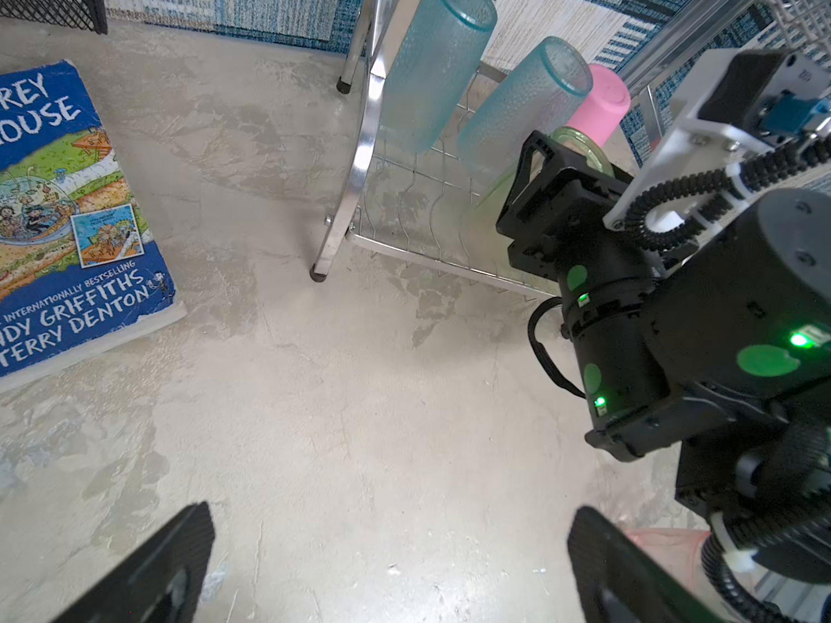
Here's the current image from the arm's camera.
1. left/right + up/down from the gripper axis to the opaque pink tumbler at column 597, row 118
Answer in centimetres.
20.4 centimetres to the right; 8.5 centimetres up
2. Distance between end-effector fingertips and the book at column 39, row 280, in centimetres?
about 28.0 centimetres
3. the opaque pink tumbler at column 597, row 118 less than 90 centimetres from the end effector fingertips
yep
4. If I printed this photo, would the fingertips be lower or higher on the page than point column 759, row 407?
lower
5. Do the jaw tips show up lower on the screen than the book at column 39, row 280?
yep
